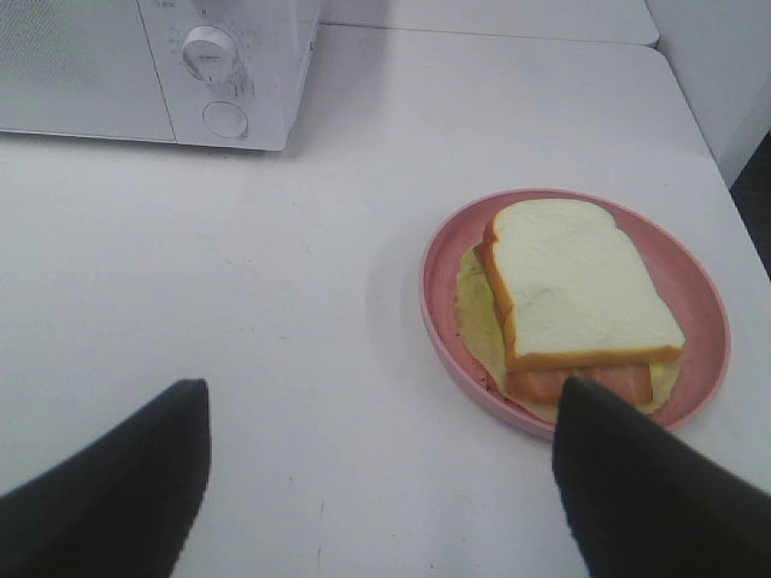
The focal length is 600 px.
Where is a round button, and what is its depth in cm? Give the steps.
Location: (225, 121)
Opposite edges: (202, 115), (247, 124)
Apparent size = sqrt((247 - 202)**2 + (124 - 115)**2) = 46 px
Physical size ~ 3.6 cm
Distance = focal length * physical size / apparent size = 600 * 3.6 / 46 = 47.0 cm
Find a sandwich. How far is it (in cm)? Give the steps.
Location: (558, 301)
Opposite edges: (482, 363), (647, 271)
Apparent size = sqrt((647 - 482)**2 + (363 - 271)**2) = 189 px
Physical size ~ 12.5 cm
Distance = focal length * physical size / apparent size = 600 * 12.5 / 189 = 39.7 cm
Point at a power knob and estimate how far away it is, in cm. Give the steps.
Location: (210, 53)
Opposite edges: (198, 78), (222, 30)
Apparent size = sqrt((222 - 198)**2 + (78 - 30)**2) = 54 px
Physical size ~ 3.9 cm
Distance = focal length * physical size / apparent size = 600 * 3.9 / 54 = 43.3 cm
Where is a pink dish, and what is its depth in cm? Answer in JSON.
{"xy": [683, 285], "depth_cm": 43.5}
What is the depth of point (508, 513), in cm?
34.9
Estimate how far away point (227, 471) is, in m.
0.36
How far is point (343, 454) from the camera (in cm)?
36.6
